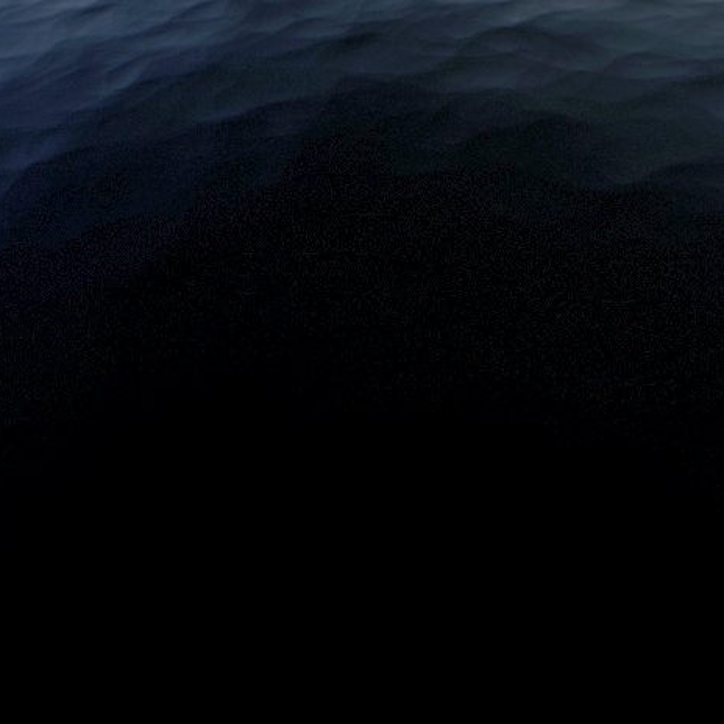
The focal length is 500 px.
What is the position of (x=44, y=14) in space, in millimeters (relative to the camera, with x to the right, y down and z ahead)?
(-22470, -24761, 35281)

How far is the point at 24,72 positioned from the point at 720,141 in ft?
128

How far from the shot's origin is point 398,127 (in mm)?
24178

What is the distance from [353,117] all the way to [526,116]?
876 centimetres

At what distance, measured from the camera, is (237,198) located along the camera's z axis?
73.4 ft

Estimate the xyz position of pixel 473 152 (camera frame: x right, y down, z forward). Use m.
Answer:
(5.33, -9.88, 22.55)

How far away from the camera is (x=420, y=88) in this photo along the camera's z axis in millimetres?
25885

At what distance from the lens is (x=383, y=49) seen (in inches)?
1124

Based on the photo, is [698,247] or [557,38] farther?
[557,38]

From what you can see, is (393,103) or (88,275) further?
(393,103)

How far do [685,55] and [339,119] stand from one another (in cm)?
1949

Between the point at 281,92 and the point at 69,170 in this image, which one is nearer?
the point at 69,170

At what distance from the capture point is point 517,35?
2799 cm

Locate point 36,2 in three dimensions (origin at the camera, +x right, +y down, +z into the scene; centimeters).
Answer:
(-2394, -2666, 3664)

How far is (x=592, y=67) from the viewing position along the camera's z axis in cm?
2547

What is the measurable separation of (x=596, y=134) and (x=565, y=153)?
7.18ft

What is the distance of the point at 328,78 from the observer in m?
27.2

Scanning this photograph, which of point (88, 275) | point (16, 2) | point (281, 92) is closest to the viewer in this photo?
point (88, 275)

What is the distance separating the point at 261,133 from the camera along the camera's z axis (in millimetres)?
24963

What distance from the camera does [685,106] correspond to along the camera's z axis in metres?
22.9

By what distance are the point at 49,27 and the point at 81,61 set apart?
6.71m

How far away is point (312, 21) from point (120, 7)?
48.4ft

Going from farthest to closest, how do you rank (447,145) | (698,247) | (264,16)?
(264,16) → (447,145) → (698,247)
